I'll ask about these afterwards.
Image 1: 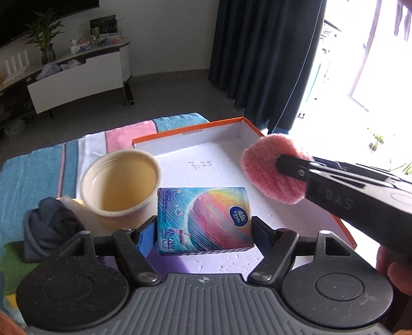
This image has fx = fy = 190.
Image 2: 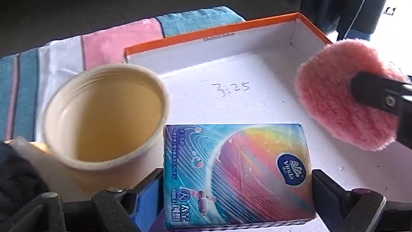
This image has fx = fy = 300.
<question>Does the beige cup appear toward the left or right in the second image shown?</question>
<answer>left</answer>
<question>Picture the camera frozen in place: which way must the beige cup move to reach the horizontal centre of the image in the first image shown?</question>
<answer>right</answer>
